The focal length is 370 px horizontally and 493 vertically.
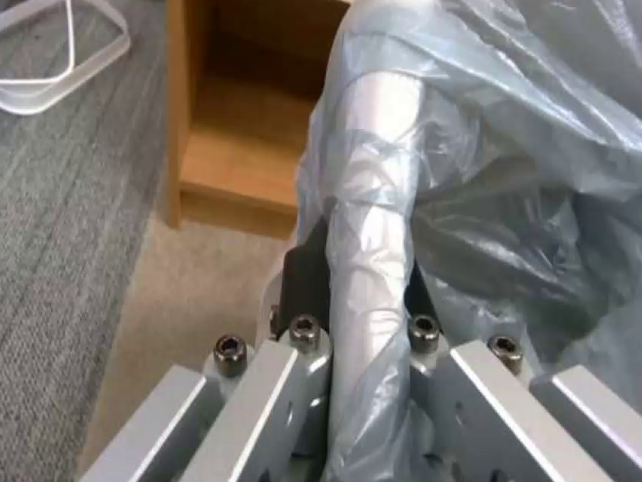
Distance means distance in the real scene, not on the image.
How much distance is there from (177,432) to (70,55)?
0.697 m

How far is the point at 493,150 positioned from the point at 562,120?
0.023 m

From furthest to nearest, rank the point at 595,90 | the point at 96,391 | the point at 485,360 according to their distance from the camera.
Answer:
the point at 96,391
the point at 595,90
the point at 485,360

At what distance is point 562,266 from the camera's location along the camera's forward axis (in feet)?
0.576

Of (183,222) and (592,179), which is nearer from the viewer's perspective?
(592,179)

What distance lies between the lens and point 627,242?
162 mm

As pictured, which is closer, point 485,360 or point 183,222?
point 485,360

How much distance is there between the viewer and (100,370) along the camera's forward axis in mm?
388

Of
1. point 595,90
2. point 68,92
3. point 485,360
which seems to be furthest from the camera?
point 68,92

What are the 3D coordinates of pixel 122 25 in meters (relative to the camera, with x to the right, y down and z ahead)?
(-0.366, -0.297, 0.667)

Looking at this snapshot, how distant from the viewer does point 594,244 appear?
171 mm

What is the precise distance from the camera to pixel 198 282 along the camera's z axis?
1.536 ft

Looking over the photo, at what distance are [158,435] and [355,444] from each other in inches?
1.76

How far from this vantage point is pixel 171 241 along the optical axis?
485 millimetres

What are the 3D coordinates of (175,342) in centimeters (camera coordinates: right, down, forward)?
(-16.7, 8.7, 42.4)

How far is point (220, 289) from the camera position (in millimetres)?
472

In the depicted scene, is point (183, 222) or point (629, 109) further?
point (183, 222)

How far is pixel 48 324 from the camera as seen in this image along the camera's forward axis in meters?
0.393

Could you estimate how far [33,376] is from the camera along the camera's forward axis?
0.366 metres

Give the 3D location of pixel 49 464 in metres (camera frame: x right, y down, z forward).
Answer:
(-0.252, 0.155, 0.338)

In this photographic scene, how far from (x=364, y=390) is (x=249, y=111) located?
51.0cm

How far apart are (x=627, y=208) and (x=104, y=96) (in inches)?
25.69
